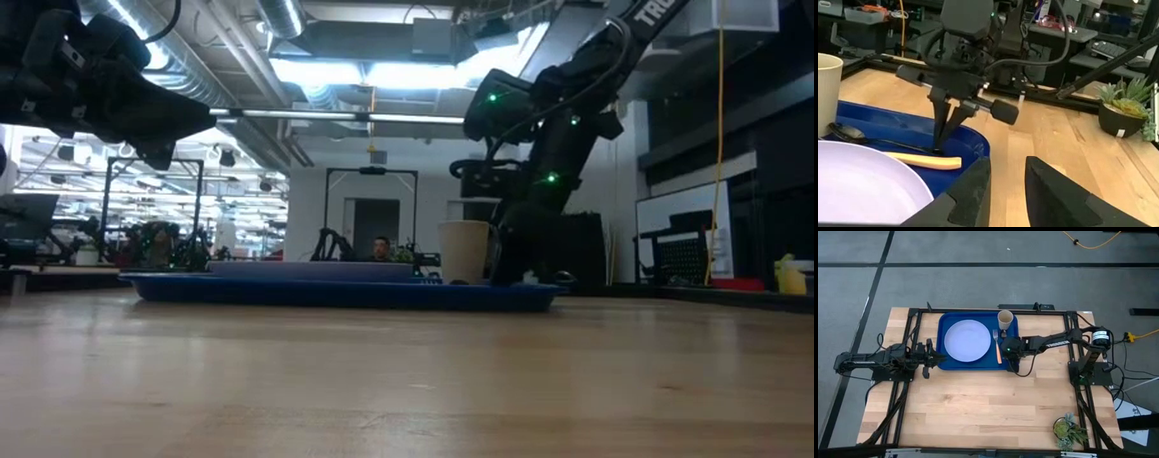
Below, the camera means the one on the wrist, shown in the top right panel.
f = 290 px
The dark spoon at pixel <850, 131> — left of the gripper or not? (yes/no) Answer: Yes
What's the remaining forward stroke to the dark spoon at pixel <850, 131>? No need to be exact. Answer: 12 in
